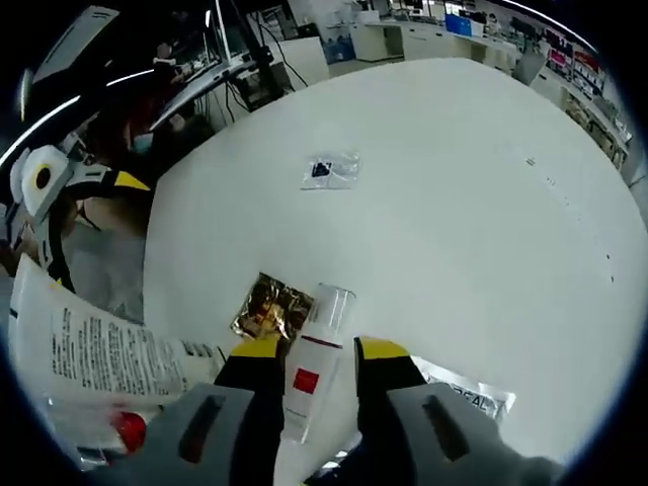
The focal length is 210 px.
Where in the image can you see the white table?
(456, 223)

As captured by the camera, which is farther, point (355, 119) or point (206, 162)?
point (206, 162)

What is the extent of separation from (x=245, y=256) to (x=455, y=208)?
8.60 inches

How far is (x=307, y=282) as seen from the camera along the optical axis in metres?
0.182

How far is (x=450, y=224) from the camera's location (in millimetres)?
173

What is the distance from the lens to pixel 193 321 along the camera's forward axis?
190 millimetres

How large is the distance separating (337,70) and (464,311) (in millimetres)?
3297

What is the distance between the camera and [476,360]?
11.2 centimetres

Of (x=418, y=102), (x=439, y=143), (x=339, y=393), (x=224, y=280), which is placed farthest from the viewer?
(x=418, y=102)

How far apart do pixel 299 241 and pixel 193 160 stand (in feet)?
1.166

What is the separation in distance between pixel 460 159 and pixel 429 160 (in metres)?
0.042

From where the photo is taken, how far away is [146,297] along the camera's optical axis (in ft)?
0.747

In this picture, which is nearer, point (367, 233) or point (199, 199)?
point (367, 233)

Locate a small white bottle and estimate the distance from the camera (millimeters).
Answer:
(309,370), 120 millimeters

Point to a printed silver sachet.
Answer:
[468, 393]

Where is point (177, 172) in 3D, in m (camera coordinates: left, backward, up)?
(0.322, -0.378, 0.156)

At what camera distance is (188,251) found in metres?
0.242

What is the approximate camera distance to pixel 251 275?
0.654 ft

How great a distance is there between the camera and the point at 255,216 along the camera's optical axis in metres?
0.238

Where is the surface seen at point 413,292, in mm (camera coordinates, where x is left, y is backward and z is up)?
(-72, -154, -39)
